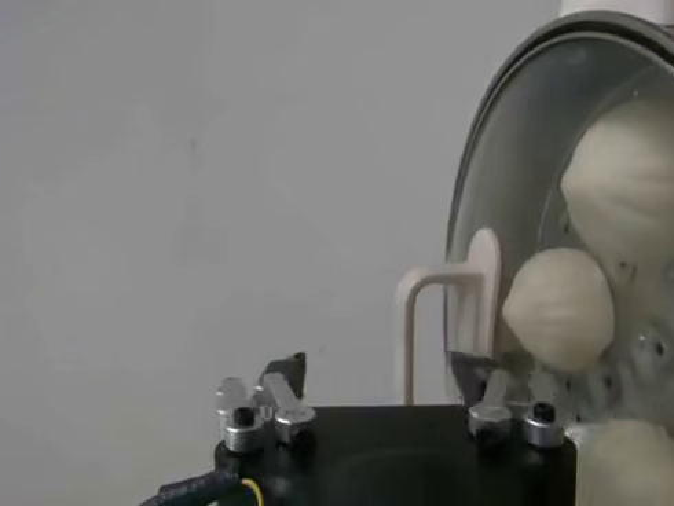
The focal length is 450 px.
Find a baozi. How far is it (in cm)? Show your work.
Pixel: (559, 314)
Endpoints: (517, 272), (609, 342)
Size in the image = √((609 - 517)² + (342 - 272)²) = 116 px
Real size ≈ 6.7 cm
Distance from the camera = focal length × real size / size in the image = 450 × 6.7 / 116 = 26.0 cm
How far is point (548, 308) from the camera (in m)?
0.269
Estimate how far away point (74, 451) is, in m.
0.522
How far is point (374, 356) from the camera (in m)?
0.520
